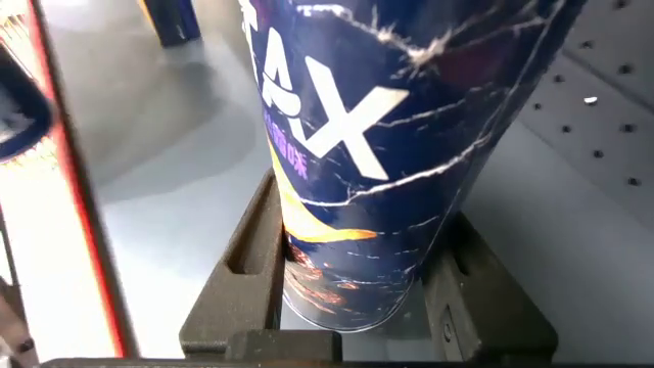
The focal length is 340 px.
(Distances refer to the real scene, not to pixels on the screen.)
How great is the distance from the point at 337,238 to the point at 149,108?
25.1cm

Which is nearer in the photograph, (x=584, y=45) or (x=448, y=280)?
(x=448, y=280)

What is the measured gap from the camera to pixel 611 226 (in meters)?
0.219

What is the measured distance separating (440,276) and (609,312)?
0.171 m

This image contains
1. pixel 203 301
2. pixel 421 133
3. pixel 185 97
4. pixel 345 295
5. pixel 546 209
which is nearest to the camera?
pixel 421 133

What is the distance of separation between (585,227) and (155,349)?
266 mm

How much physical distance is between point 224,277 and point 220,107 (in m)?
0.220

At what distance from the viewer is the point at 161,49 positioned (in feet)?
1.024

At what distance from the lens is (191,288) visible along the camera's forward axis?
0.616ft

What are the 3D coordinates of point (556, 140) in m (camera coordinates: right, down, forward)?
(0.168, -0.032, 0.243)

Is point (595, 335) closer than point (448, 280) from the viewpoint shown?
No

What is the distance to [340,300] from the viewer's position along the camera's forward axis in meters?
0.107

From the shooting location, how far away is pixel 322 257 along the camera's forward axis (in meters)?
0.085

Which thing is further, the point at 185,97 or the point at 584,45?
the point at 185,97

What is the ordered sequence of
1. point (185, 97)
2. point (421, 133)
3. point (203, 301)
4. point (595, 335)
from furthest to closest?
point (185, 97)
point (595, 335)
point (203, 301)
point (421, 133)

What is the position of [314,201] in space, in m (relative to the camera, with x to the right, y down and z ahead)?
(-0.002, 0.003, 0.067)

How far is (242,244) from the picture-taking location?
89mm

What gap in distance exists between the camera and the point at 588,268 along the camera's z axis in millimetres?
203

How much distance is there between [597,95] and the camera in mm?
212

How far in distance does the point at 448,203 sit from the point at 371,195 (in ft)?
0.060

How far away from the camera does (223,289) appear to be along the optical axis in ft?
0.246

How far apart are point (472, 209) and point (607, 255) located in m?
0.084

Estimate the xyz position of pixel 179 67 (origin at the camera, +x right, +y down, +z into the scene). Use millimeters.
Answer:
(-131, -104, 298)
